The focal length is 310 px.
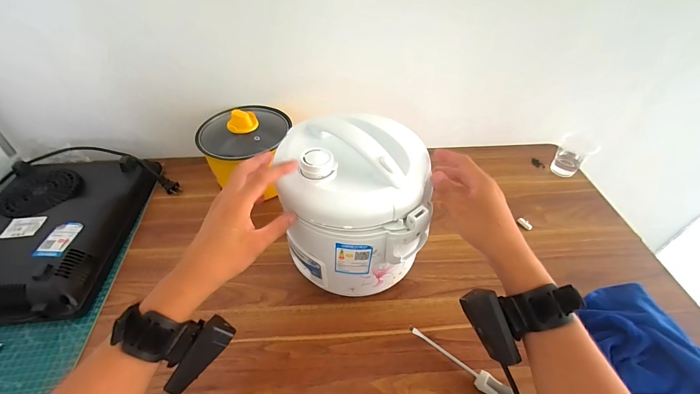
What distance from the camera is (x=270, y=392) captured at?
0.397 meters

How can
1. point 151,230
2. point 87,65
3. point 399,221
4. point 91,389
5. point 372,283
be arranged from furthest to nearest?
1. point 87,65
2. point 151,230
3. point 372,283
4. point 399,221
5. point 91,389

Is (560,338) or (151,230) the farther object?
(151,230)

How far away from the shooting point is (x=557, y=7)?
2.346ft

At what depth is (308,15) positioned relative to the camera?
771 millimetres

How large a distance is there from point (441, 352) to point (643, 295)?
29.0cm

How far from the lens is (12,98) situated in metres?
0.608

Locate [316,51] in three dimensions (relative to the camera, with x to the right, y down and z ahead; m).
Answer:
(-0.087, -0.378, 0.810)

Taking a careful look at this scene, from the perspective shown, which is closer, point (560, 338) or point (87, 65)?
point (560, 338)

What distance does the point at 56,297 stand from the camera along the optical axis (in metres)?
0.462

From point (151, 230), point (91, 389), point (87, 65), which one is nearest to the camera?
point (91, 389)

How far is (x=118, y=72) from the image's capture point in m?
0.717

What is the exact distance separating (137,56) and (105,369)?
2.407 feet

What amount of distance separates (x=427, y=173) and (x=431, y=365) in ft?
0.831

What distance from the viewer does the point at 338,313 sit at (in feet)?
1.537

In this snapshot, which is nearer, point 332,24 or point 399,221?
point 399,221

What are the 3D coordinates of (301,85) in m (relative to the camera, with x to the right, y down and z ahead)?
(-0.134, -0.305, 0.856)

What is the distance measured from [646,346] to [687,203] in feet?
3.663

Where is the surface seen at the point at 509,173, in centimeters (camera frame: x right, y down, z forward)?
(35.9, -5.3, 70.3)

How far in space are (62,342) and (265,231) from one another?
14.99 inches

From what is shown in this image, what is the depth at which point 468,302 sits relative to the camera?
0.314 m

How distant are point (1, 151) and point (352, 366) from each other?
845 mm

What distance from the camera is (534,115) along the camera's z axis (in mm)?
760
